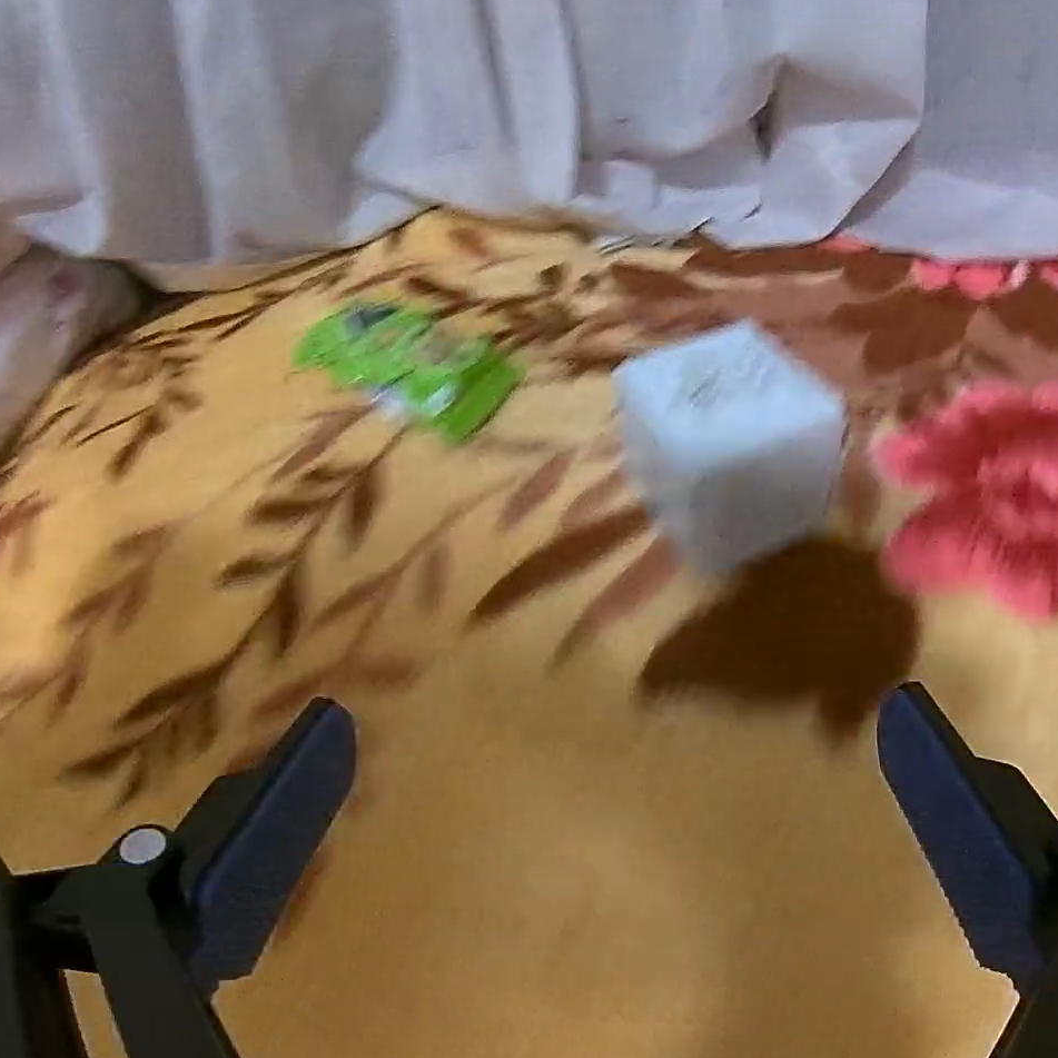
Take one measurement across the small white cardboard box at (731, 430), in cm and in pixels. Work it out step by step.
Real size ≈ 8.8 cm
Edge pixels: (686, 339), (789, 545)
Apparent size = √((789 - 686)² + (545 - 339)²) = 230 px
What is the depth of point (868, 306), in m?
0.381
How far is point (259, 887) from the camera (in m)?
0.073
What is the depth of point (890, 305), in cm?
37.9
